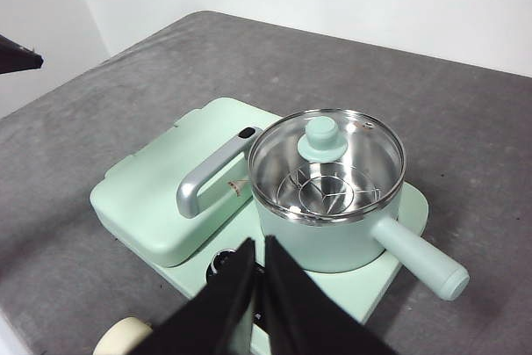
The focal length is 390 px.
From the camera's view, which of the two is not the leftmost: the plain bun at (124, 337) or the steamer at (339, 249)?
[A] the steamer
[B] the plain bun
[A]
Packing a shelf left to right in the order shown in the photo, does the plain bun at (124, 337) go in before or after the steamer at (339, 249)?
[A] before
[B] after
[A]
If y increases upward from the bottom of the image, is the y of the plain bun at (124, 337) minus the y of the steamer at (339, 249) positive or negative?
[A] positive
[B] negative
[B]
